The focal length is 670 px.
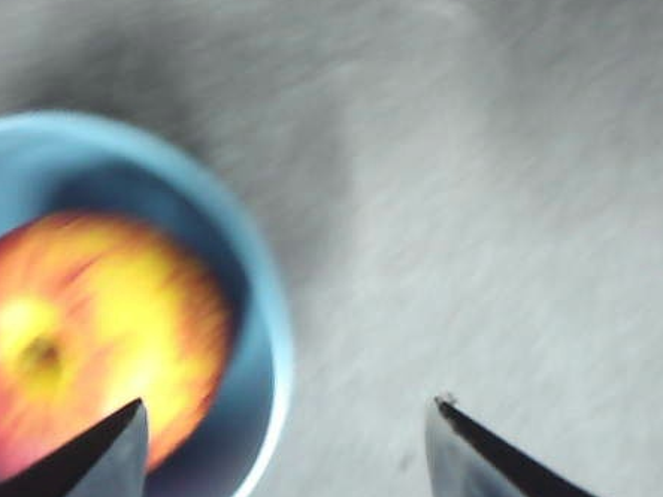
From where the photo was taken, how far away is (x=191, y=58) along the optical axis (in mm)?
211

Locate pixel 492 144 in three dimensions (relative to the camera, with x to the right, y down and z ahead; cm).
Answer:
(4.8, -3.1, 20.9)

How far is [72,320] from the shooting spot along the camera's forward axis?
6.45 inches

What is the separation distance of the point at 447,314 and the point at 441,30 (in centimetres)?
8.7

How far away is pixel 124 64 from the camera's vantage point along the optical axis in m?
0.213

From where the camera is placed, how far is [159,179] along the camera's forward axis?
20.3cm

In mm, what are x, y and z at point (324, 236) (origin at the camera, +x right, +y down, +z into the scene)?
(-2, -4, 219)

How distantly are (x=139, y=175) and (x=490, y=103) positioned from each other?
0.352 ft

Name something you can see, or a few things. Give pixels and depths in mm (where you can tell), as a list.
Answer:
- apple (72, 336): 164 mm
- bowl (263, 378)

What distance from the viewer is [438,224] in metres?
0.215

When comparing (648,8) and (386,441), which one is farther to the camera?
(386,441)

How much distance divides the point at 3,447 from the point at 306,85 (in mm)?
134

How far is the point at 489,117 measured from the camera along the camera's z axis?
8.19 inches

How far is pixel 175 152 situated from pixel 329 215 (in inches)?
2.12

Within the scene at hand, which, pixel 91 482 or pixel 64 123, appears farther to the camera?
pixel 64 123

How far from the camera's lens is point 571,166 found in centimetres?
20.9

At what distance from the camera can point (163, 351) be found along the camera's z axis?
0.170m

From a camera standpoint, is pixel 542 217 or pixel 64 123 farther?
pixel 542 217
